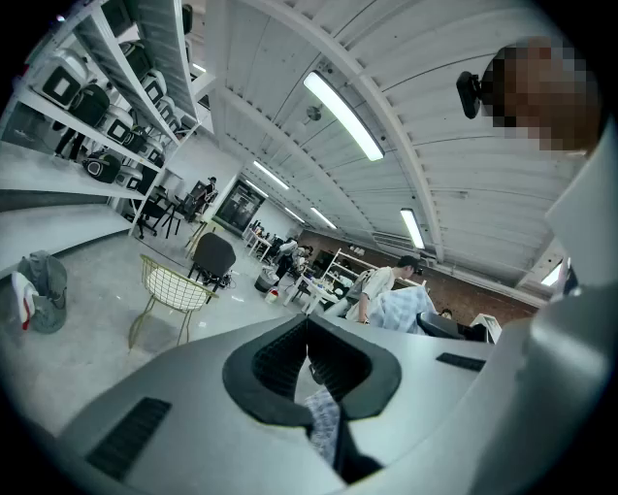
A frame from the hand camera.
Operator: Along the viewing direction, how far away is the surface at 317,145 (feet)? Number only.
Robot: 7.8
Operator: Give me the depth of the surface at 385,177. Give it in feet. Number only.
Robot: 7.1
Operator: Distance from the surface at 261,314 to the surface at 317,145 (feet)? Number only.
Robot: 10.2
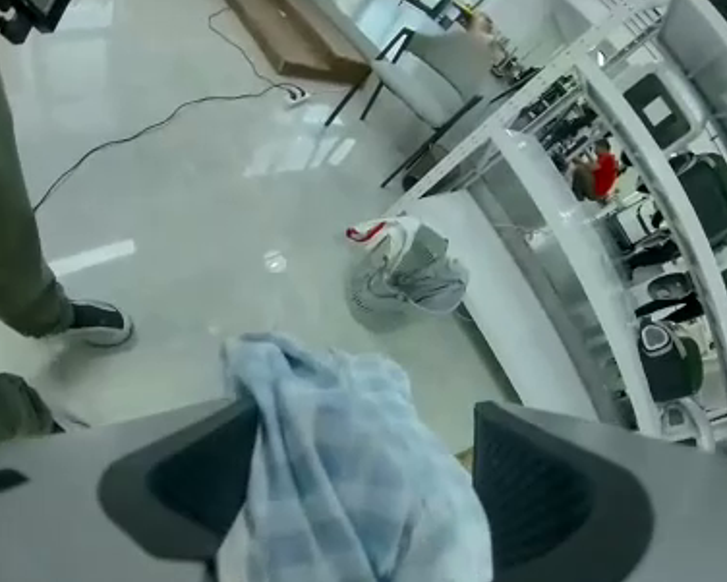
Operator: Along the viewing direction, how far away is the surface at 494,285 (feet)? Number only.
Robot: 4.6
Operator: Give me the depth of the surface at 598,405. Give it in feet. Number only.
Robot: 5.1
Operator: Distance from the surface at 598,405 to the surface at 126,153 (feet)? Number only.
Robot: 9.4
